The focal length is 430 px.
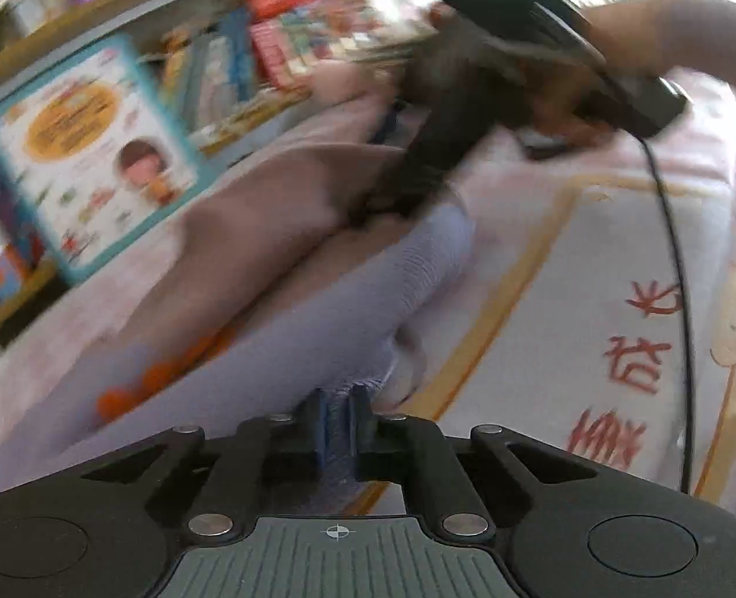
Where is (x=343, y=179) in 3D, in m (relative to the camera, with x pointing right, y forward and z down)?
(-0.015, 0.269, -0.076)

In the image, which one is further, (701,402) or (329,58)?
(329,58)

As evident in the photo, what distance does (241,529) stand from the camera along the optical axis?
57 mm

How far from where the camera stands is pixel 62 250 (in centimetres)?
45.6

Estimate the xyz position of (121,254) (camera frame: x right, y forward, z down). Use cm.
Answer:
(-31.6, 49.2, -5.6)

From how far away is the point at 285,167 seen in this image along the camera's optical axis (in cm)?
26.9

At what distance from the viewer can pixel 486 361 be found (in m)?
0.182

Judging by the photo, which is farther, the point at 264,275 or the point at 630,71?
the point at 264,275

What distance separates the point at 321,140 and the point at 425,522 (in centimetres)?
52.4

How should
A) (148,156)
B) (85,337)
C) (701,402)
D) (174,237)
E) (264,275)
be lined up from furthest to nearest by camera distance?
(148,156)
(174,237)
(85,337)
(264,275)
(701,402)

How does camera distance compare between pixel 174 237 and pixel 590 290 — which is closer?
pixel 590 290

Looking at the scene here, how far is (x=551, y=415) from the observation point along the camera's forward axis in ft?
0.492

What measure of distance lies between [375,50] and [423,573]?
0.674 metres

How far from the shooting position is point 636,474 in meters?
0.118

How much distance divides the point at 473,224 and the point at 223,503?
23.0 cm

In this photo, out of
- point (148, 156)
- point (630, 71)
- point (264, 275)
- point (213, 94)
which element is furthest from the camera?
point (213, 94)

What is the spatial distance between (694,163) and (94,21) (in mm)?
703

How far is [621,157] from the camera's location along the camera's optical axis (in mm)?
263

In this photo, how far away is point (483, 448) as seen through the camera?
3.40 inches

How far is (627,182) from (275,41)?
65.1 cm

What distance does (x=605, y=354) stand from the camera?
159 millimetres

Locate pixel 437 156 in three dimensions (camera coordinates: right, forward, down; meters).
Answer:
(0.034, 0.202, -0.069)

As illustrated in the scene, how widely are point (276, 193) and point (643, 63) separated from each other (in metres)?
0.232
